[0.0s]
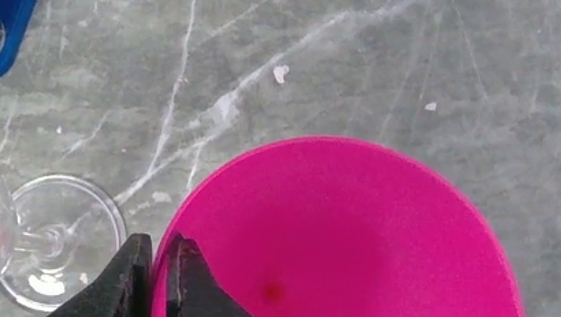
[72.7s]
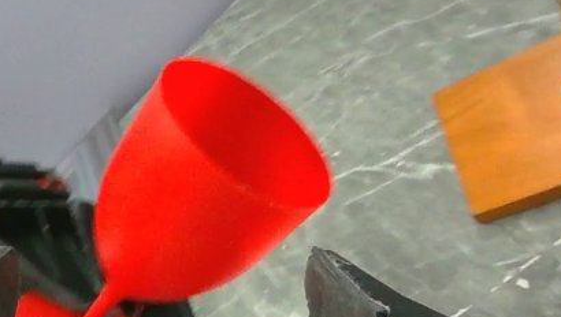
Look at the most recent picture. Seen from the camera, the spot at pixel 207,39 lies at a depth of 78.0 centimetres.
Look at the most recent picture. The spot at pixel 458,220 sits 48.6 centimetres from the camera.
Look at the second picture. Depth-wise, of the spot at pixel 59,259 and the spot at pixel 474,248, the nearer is the spot at pixel 59,259.
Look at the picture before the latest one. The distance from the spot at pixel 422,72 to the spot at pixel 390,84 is 1.7 centimetres.
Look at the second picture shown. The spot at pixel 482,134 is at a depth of 48.6 centimetres.
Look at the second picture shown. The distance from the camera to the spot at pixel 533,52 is 49.3 centimetres.
